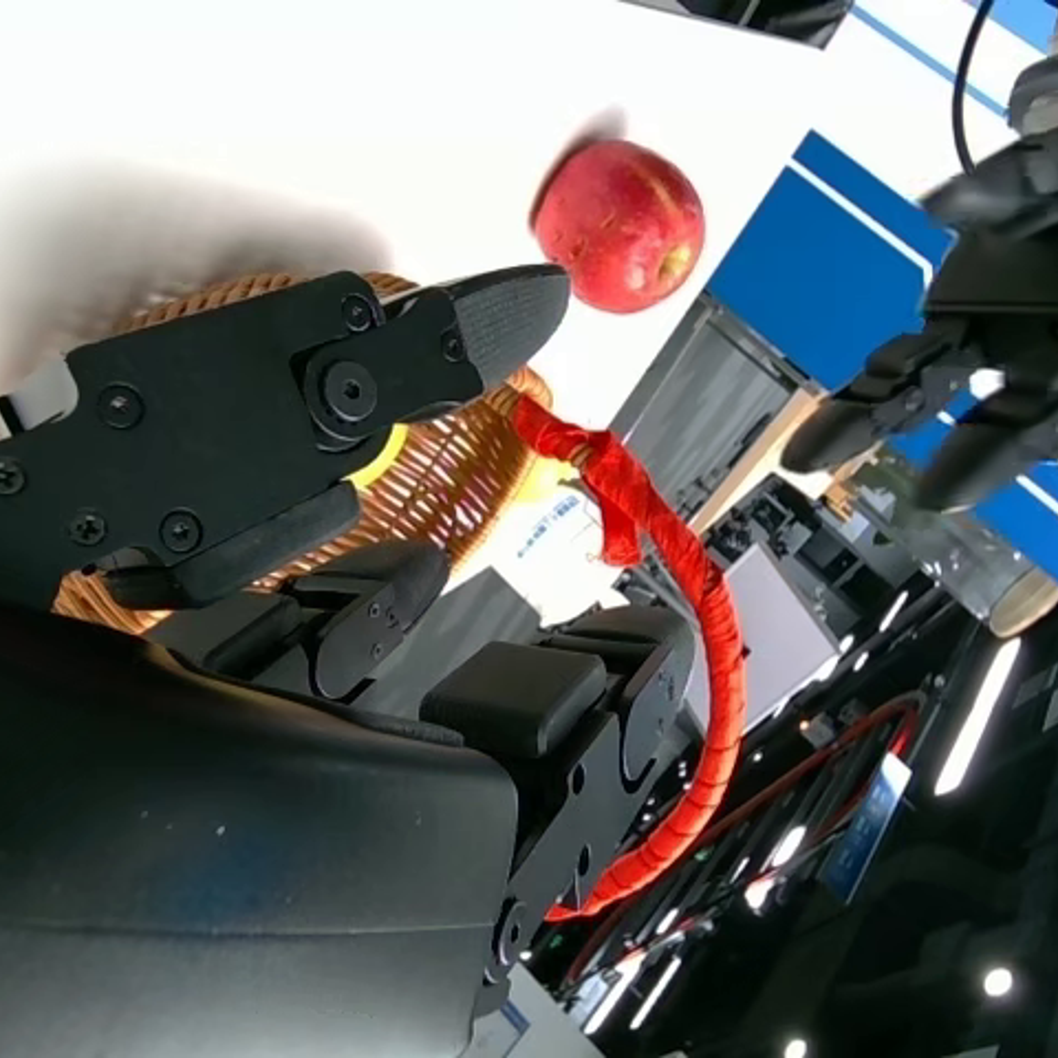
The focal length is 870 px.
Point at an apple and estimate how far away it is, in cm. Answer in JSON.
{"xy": [622, 221], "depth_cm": 39.0}
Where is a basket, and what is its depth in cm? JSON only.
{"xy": [444, 486], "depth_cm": 35.6}
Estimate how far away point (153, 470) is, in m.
0.077
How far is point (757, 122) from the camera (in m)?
0.577
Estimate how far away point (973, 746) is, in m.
4.067
